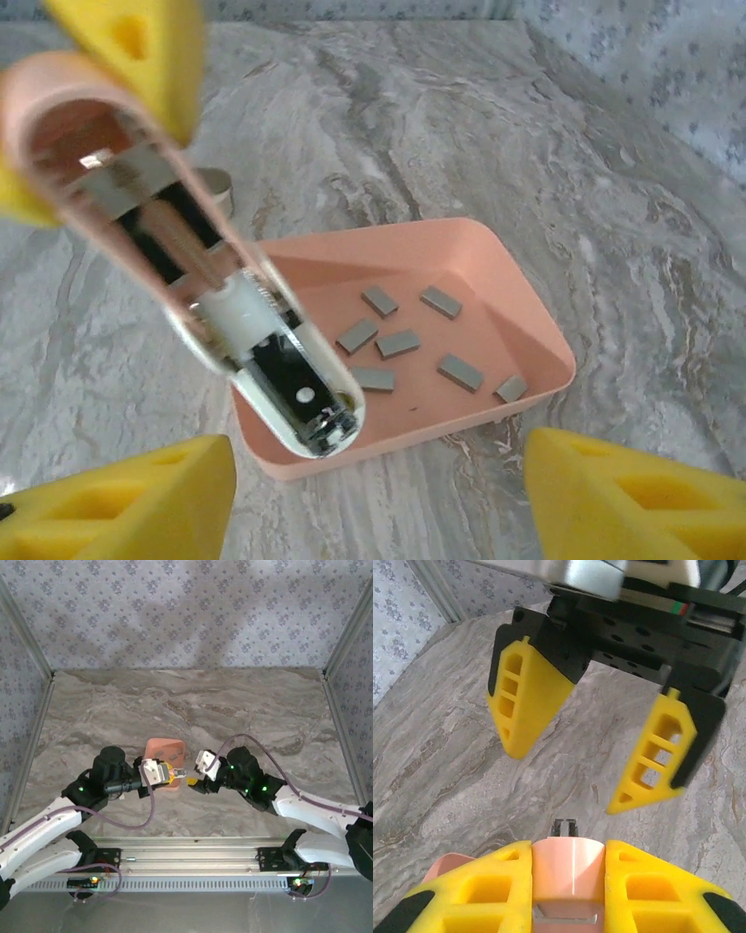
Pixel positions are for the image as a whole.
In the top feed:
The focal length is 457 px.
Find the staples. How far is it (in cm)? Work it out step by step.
Position in the image: (397, 343)
Endpoints: (379, 349), (417, 338)
Span in the image = √((417 − 379)² + (349 − 338)²) = 40 px
Real span ≈ 2.6 cm
Depth = focal length × real span / span in the image = 457 × 2.6 / 40 = 29.7 cm
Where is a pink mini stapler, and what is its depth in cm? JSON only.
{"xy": [233, 303], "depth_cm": 11.2}
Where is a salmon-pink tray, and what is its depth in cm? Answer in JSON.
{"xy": [396, 443], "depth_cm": 22.2}
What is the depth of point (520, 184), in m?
0.424
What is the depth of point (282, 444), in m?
0.235
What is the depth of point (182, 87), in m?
0.077
